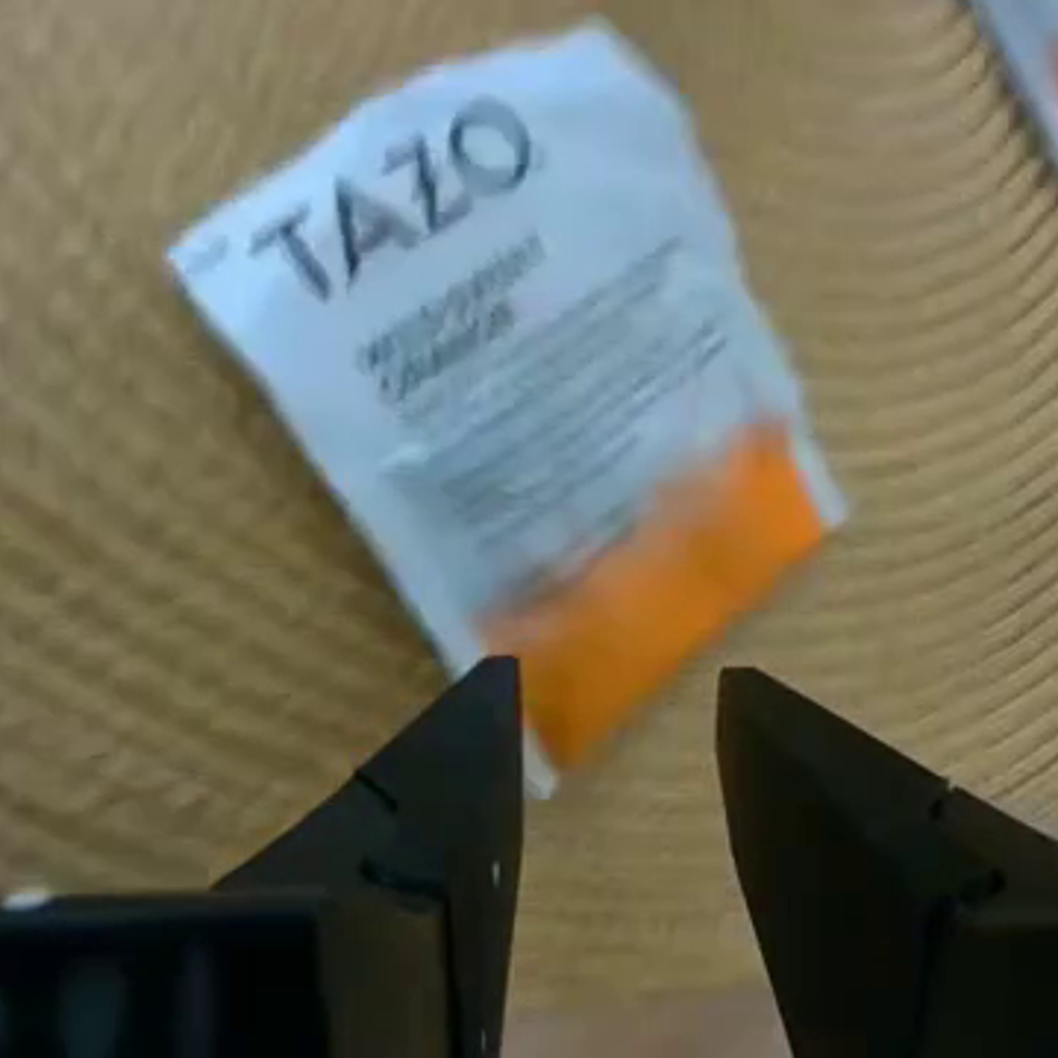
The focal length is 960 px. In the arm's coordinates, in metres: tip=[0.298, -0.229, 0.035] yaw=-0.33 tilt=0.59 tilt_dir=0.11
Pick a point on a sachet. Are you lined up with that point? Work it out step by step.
Sachet: at (524, 386)
Spot straight below the gripper: (536, 663)
Error right in the image ≈ -0.002 m
Error up in the image ≈ 0.037 m
Image right, in the arm's axes = (cos(yaw), sin(yaw)) = (cos(-0.33), sin(-0.33)) = (0.946, -0.324)
Image up, in the arm's axes = (-sin(yaw), cos(yaw)) = (0.324, 0.946)
Move = error right × image right + error up × image up = -0.002 × (0.946, -0.324) + 0.037 × (0.324, 0.946) = (0.010, 0.036) m
New position = tip + move = (0.298, -0.229) + (0.010, 0.036) = (0.308, -0.193) m
Length of the move = √(0.010² + 0.036²) = 0.037 m
Lined up (within 0.02 m)? 0.037 ≥ 0.02, so no
